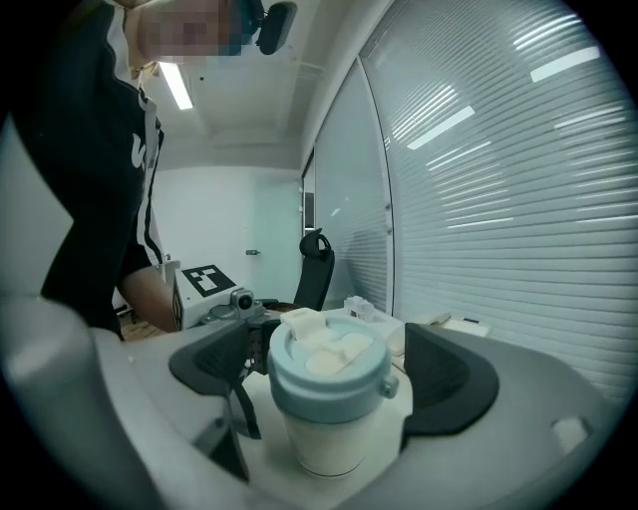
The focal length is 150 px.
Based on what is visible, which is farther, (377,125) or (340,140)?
(340,140)

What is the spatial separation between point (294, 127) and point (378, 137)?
108.27 inches

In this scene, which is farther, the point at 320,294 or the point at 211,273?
the point at 320,294

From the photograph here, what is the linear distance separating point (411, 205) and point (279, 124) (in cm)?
295.3

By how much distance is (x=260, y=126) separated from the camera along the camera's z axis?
222.8cm

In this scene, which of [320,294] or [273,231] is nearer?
[320,294]

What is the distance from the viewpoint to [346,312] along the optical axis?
54.0 centimetres

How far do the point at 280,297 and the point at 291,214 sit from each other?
1.348 meters

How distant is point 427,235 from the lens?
0.404m

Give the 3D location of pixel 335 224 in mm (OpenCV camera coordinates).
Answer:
(98, -212, 1070)

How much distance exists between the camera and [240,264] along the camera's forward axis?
7.047 feet

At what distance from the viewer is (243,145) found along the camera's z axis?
2181mm

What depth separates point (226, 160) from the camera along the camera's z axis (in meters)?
2.096

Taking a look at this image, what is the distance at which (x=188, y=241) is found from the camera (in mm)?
1915

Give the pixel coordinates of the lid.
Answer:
(329, 374)

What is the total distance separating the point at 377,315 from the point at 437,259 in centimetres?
28.9

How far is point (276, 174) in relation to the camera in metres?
2.332

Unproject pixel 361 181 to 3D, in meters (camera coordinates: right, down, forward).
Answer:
(0.207, -0.379, 0.732)
